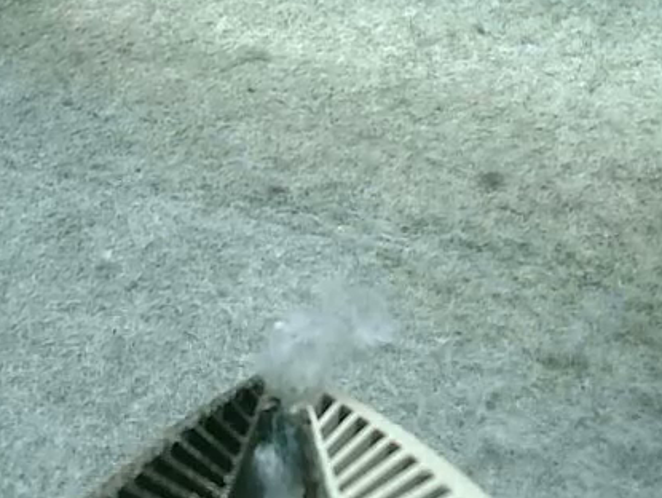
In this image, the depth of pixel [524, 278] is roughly 8.0 inches.
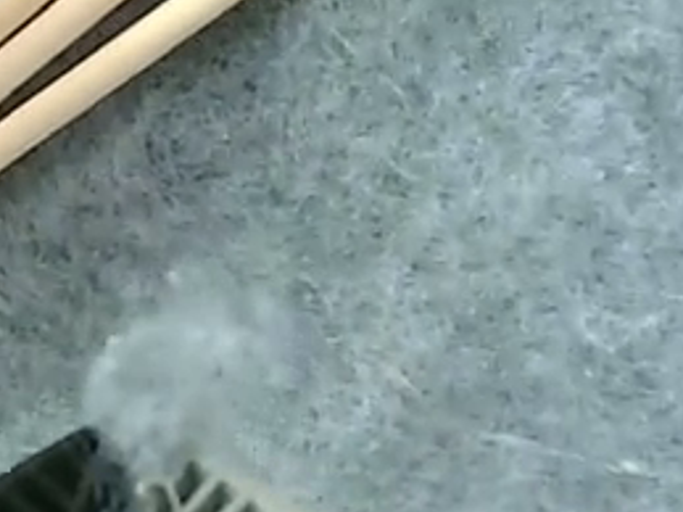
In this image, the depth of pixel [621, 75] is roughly 6.2 inches.
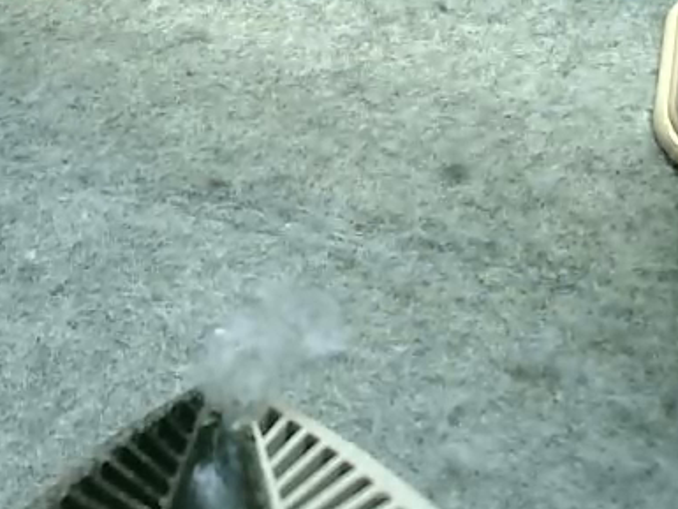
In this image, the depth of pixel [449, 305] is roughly 8.1 inches.
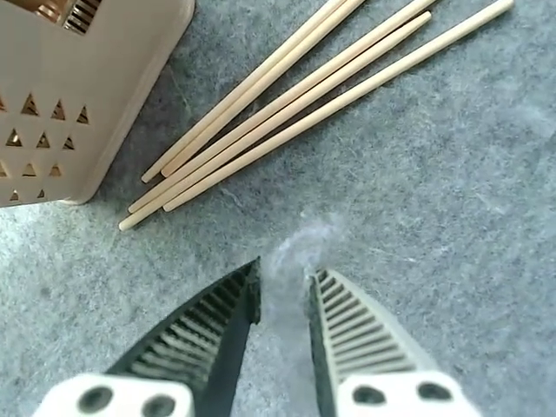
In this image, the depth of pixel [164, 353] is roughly 3.5 inches.
